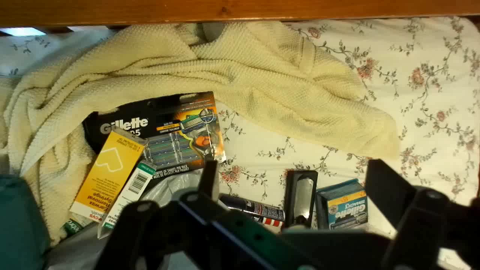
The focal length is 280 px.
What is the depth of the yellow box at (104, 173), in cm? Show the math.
True span ≈ 4.9 cm
Edge pixels: (92, 167), (124, 184)
Span in the image = sqrt((124 - 92)^2 + (184 - 167)^2) = 36 px
Depth = focal length * true span / span in the image = 280 * 4.9 / 36 = 38.1 cm
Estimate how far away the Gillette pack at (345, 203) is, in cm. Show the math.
True span ≈ 10.5 cm
Edge pixels: (316, 206), (367, 202)
Span in the image = sqrt((367 - 316)^2 + (206 - 202)^2) = 51 px
Depth = focal length * true span / span in the image = 280 * 10.5 / 51 = 57.6 cm
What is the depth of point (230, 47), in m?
0.415
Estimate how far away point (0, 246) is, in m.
0.302
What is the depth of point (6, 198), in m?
0.322
